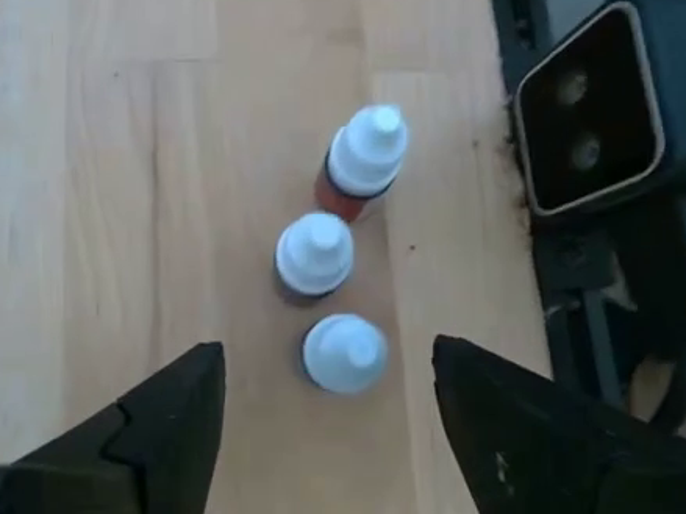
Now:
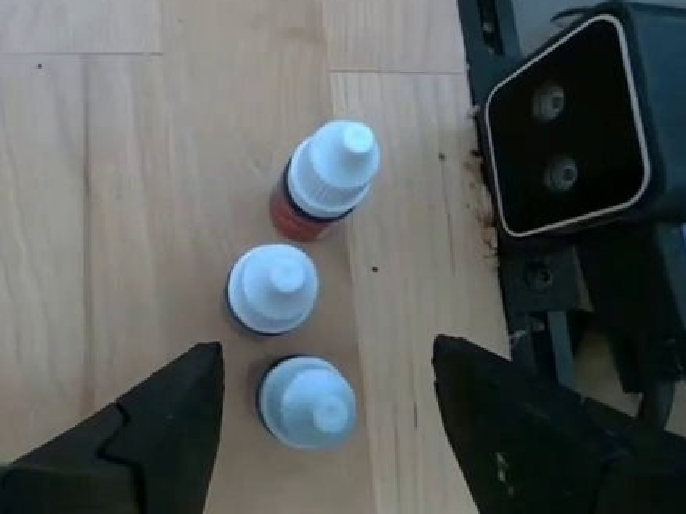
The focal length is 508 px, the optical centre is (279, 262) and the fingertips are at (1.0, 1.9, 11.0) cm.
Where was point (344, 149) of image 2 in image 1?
[375, 128]
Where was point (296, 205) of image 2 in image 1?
[336, 185]
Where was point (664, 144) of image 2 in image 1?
[676, 117]
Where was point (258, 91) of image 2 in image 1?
[306, 89]
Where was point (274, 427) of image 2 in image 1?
[317, 376]
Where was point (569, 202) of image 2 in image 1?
[593, 178]
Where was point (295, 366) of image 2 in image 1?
[332, 317]
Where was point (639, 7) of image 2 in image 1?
out of view
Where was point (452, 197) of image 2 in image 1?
[486, 181]
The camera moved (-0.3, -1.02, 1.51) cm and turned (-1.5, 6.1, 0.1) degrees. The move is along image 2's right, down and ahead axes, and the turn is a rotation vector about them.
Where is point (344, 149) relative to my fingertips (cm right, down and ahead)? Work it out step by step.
Match in image 1: (375, 128)
Lens distortion: small
Without the rotation = (375, 128) rotated by (1.5, -6.1, -0.1) degrees = (320, 116)
Shift in y = 116 - 149 = -33 px
Pixels from centre = 116 - 262 = -146 px
Depth = (focal length * move down - pixels from centre * move ahead) / shift = (508 * (-1.02) - (-146) * 1.51) / (-33) = (-518.16 - (-220.46)) / (-33) = -297.7 / (-33) = 9.0 cm
Right of the camera = (x - centre x) * depth / focal length = (344 - 279) * 9.0 / 508 = 1.2 cm
Down from the camera = (y - centre y) * depth / focal length = (149 - 262) * 9.0 / 508 = -2.0 cm
From the fingertips = (right, down, depth) - fingertips = (1.2, -2.0, 9.0) - (1.0, 1.9, 11.0) = (0.2, -3.9, -2.0) cm
Between the fingers? no
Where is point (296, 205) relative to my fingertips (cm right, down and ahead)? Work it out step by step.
Match in image 1: (336, 185)
Lens distortion: small
Without the rotation = (336, 185) rotated by (1.5, -6.1, -0.1) degrees = (282, 172)
Shift in y = 172 - 205 = -33 px
Pixels from centre = 172 - 262 = -90 px
Depth = (focal length * move down - pixels from centre * move ahead) / shift = (508 * (-1.02) - (-90) * 1.51) / (-33) = (-518.16 - (-135.9)) / (-33) = -382.26 / (-33) = 11.6 cm
Right of the camera = (x - centre x) * depth / focal length = (296 - 279) * 11.6 / 508 = 0.4 cm
Down from the camera = (y - centre y) * depth / focal length = (205 - 262) * 11.6 / 508 = -1.3 cm
From the fingertips = (right, down, depth) - fingertips = (0.4, -1.3, 11.6) - (1.0, 1.9, 11.0) = (-0.6, -3.2, 0.6) cm
Between the fingers? no
